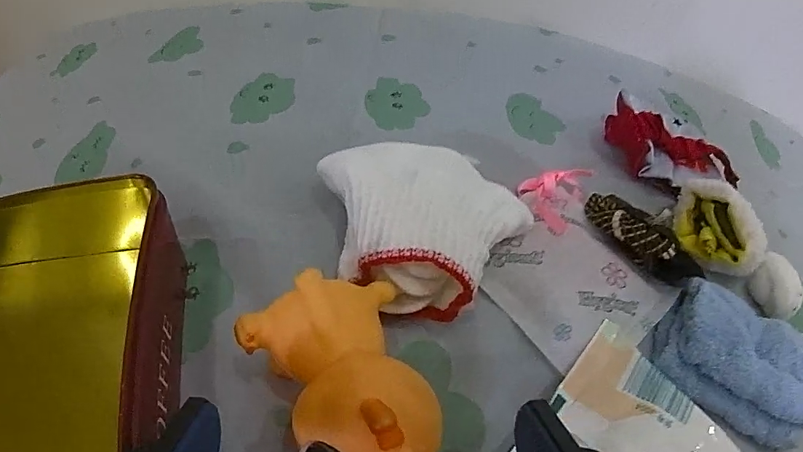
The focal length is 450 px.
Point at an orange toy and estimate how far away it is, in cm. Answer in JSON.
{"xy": [352, 394], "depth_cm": 11.9}
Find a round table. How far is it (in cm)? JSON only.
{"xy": [300, 81], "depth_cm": 29.9}
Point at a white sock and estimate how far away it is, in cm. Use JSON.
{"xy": [425, 211], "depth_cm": 18.0}
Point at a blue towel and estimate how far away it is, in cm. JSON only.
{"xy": [737, 379], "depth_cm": 14.6}
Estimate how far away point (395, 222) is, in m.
0.174
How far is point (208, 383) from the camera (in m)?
0.171
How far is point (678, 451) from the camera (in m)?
0.128
